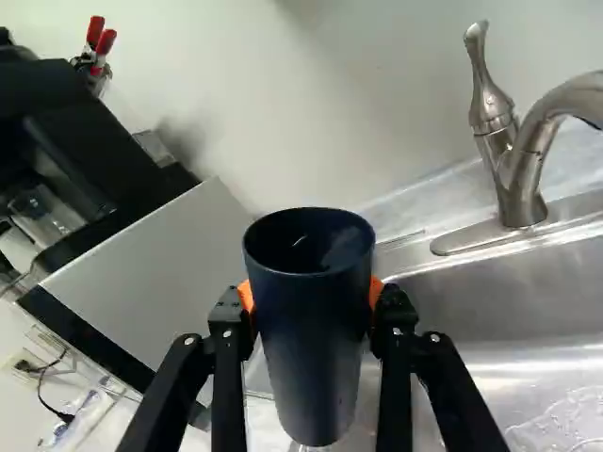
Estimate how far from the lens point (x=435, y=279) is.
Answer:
37.4 cm
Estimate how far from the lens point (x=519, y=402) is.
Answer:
26.5 cm
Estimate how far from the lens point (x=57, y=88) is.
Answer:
35.8 cm
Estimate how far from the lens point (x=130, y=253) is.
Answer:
34.3 cm
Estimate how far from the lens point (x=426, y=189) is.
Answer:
43.1 cm
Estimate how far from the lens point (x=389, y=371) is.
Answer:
10.3 cm
